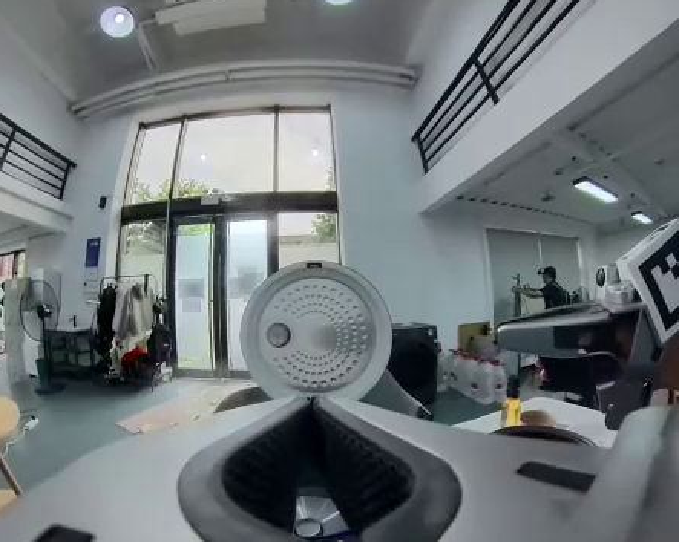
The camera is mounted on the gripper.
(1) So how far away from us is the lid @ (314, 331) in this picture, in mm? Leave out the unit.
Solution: 467
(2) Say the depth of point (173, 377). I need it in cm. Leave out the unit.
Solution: 356
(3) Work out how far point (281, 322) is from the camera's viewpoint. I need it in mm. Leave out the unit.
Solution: 465
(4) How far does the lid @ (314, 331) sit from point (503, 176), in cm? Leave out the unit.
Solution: 452
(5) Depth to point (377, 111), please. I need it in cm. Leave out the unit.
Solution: 467
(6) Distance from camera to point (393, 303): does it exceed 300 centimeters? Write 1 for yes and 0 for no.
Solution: 1
